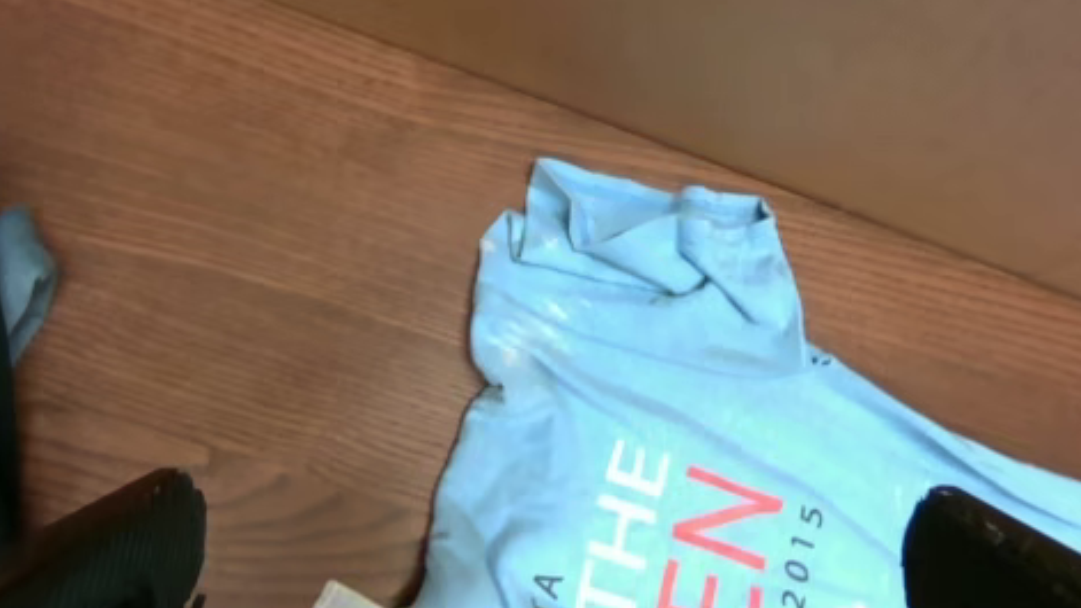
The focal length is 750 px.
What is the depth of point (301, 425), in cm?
38.5
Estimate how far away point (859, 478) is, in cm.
44.2
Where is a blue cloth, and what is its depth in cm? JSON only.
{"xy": [24, 267], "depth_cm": 33.5}
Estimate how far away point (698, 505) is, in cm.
41.6
